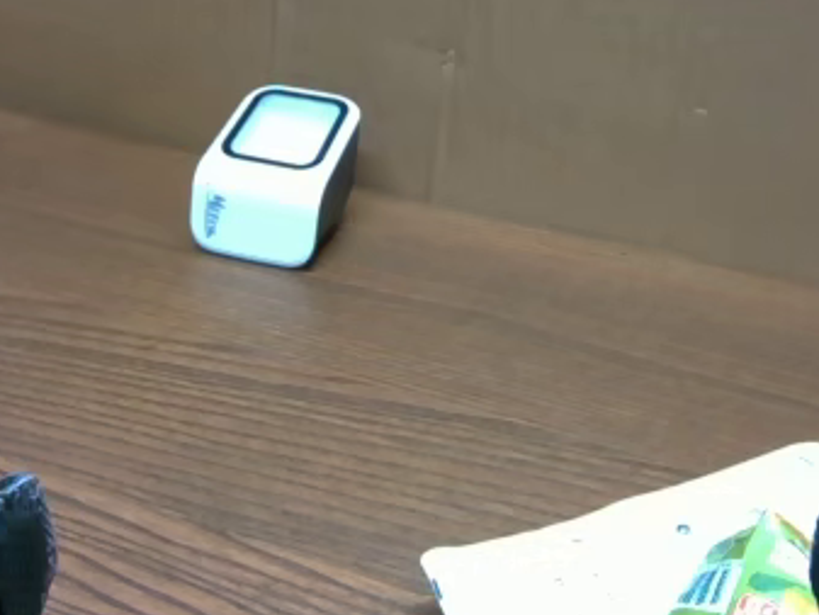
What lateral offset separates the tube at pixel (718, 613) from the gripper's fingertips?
0.088 m to the right
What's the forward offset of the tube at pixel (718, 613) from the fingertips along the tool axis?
0.098 m
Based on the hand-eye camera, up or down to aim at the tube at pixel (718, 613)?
Down
